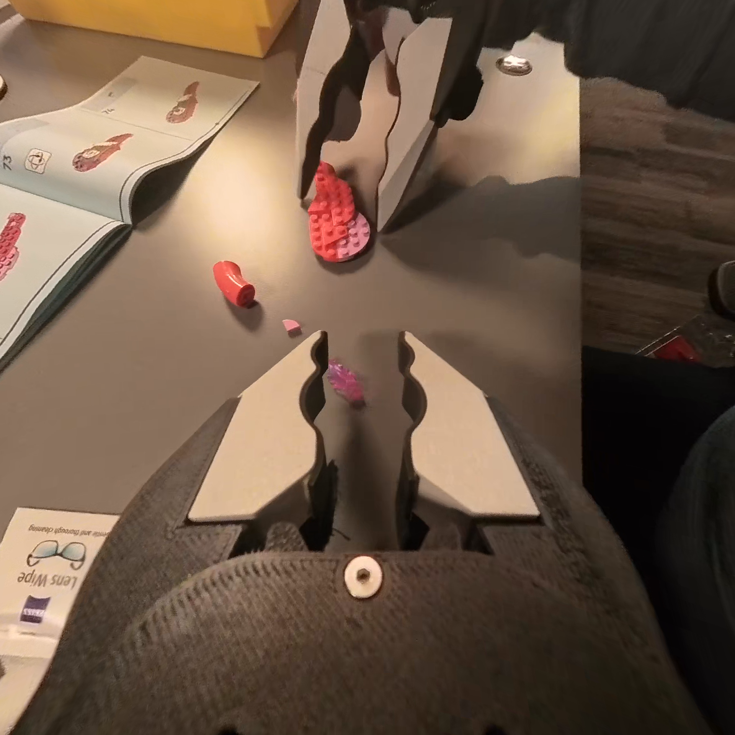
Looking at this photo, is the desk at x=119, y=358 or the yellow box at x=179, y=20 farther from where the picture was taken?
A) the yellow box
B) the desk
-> A)
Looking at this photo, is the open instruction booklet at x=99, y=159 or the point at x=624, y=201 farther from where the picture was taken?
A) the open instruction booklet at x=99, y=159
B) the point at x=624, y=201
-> B)
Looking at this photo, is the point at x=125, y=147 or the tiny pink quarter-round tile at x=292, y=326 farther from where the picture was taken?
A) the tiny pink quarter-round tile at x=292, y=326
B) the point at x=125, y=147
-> B)
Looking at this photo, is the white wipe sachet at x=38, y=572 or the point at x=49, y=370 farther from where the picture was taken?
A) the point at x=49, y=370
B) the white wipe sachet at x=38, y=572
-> A)
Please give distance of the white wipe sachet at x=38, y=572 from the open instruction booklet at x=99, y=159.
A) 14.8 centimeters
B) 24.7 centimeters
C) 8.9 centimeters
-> B)
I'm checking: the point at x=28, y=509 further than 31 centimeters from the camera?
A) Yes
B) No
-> B)
